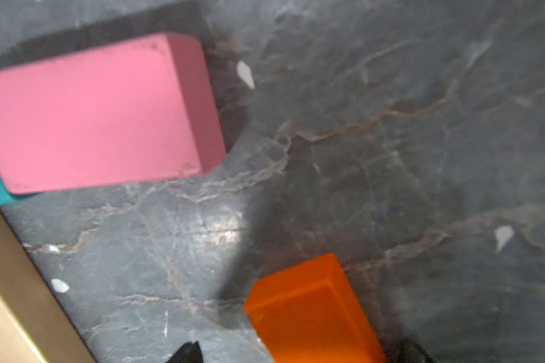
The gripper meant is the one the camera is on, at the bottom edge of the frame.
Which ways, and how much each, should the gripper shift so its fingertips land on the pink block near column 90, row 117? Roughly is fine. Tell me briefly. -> About 52 mm left, 74 mm up and 4 mm forward.
